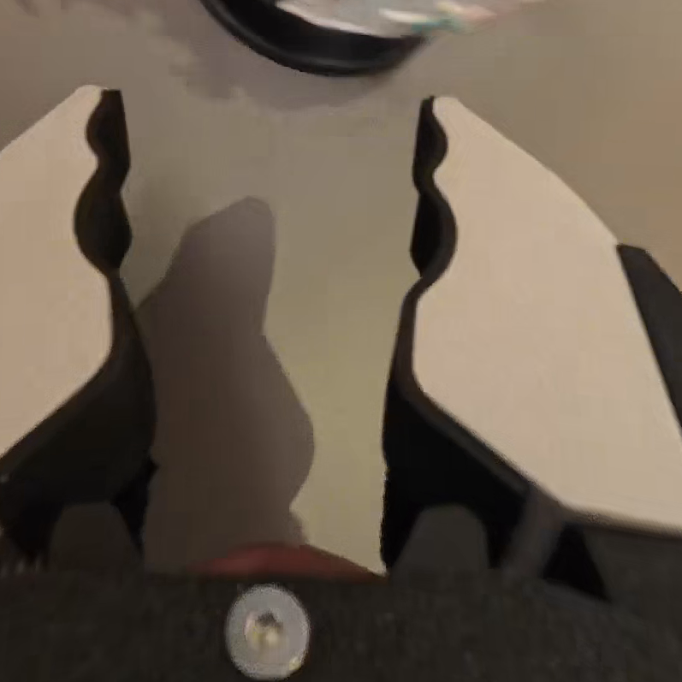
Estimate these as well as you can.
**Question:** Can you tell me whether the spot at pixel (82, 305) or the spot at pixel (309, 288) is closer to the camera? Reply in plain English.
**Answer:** That's the spot at pixel (82, 305).

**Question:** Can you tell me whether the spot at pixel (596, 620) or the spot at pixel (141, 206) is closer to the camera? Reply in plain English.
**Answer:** That's the spot at pixel (596, 620).

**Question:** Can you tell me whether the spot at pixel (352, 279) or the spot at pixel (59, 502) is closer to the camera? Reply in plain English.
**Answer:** That's the spot at pixel (59, 502).

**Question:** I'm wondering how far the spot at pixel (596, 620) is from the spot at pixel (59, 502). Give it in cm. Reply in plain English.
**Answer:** Best guess: 4.7 centimetres.

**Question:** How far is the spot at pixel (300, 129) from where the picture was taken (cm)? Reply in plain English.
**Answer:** Estimated at 18.9 centimetres.

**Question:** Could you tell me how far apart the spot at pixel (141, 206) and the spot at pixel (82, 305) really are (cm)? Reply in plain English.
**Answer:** Somewhere around 9.8 centimetres.

